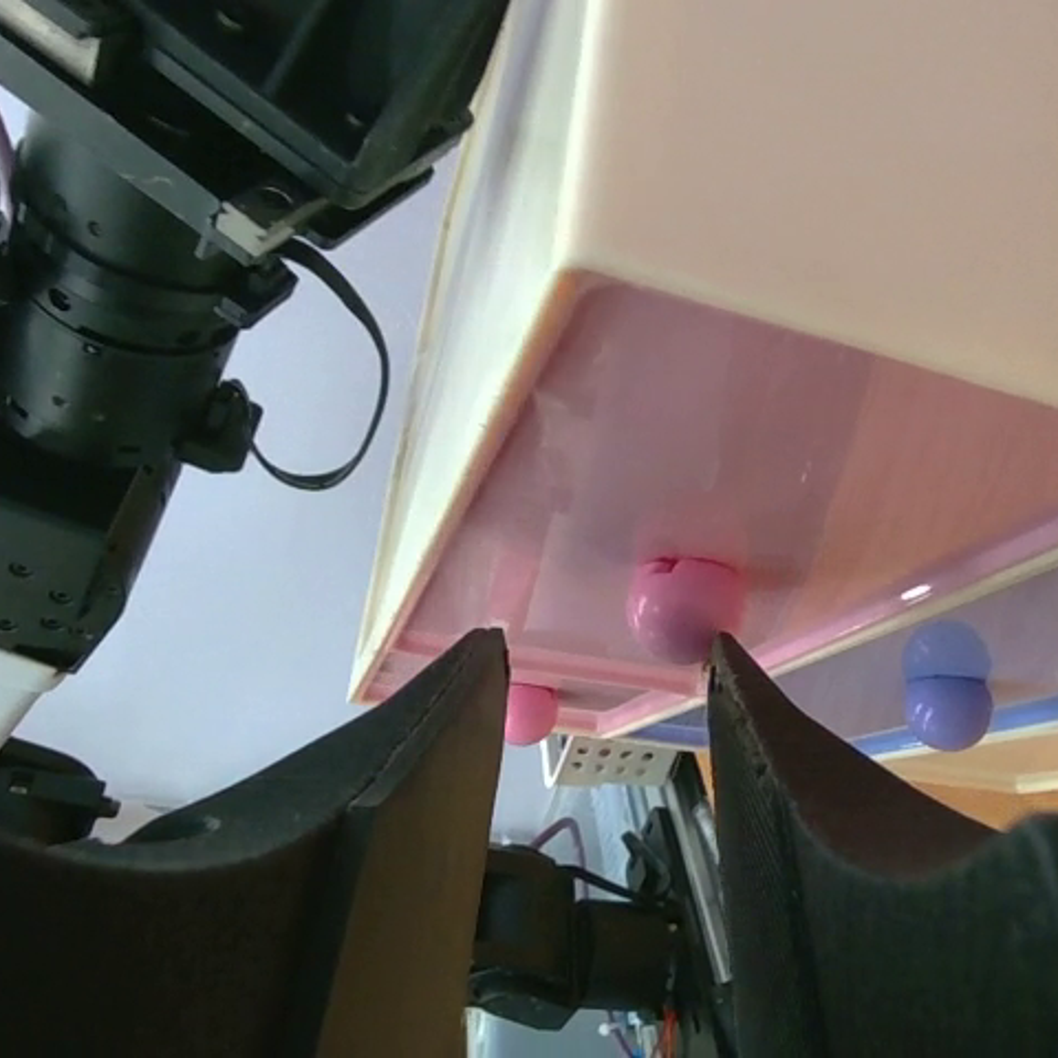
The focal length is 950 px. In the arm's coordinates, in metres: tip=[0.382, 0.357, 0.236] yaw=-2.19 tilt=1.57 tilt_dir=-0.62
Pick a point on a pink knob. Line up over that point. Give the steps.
Pink knob: at (688, 596)
Spot straight below the gripper: (636, 657)
Offset right in the image ~ 0.014 m
Offset up in the image ~ 0.004 m
Image right, in the arm's axes = (cos(yaw), sin(yaw)) = (cos(-2.19), sin(-2.19)) = (-0.580, -0.814)
Image up, in the arm's axes = (-sin(yaw), cos(yaw)) = (0.814, -0.580)
Move = offset right * image right + offset up * image up = 0.014 * (-0.580, -0.814) + 0.004 * (0.814, -0.580) = (-0.005, -0.014) m
Target = tip + move = (0.382, 0.357) + (-0.005, -0.014) = (0.377, 0.343) m
Length of the move = sqrt((-0.005)**2 + (-0.014)**2) = 0.015 m
Lined up already (within 0.02 m)? 0.015 < 0.02, so yes
